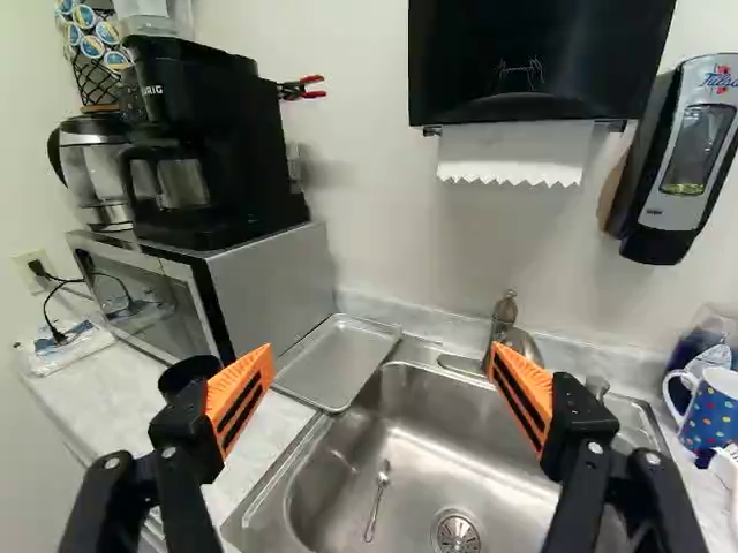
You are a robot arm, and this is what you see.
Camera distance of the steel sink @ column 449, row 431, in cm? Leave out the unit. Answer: 69.4
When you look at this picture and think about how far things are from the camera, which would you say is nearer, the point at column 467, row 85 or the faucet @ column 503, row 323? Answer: point at column 467, row 85
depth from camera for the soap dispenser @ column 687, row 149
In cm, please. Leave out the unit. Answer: 37.4
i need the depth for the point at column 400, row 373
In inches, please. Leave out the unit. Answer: 27.9
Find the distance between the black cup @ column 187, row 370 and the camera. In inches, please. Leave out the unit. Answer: 18.3
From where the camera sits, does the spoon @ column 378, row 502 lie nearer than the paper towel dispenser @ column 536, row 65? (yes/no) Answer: No.
